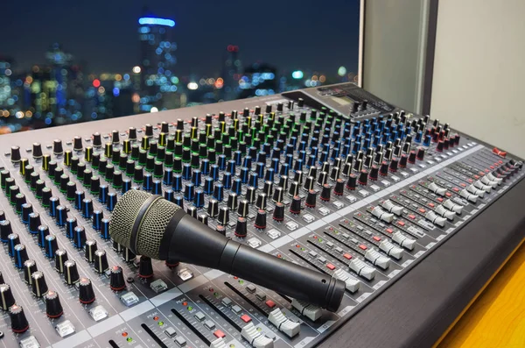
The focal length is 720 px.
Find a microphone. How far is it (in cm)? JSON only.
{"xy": [213, 249], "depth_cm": 55.5}
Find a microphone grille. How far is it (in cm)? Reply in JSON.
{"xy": [155, 227], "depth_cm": 54.5}
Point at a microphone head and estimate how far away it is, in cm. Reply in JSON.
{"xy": [141, 222], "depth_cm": 54.4}
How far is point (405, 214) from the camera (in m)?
0.727
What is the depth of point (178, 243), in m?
0.552
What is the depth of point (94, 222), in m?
0.614
